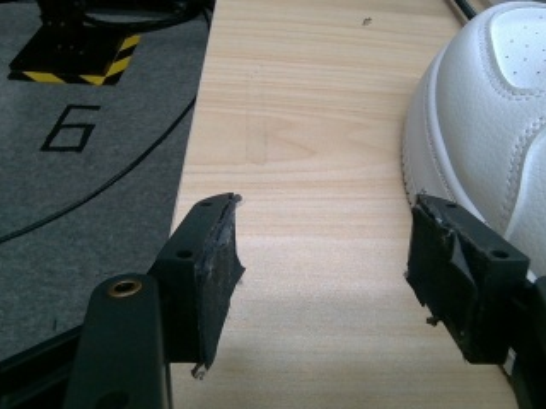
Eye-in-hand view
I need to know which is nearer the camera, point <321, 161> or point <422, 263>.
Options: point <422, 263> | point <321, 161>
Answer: point <422, 263>
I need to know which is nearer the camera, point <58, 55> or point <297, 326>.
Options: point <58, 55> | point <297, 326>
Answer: point <297, 326>
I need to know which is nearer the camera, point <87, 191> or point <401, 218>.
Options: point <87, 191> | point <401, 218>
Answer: point <401, 218>
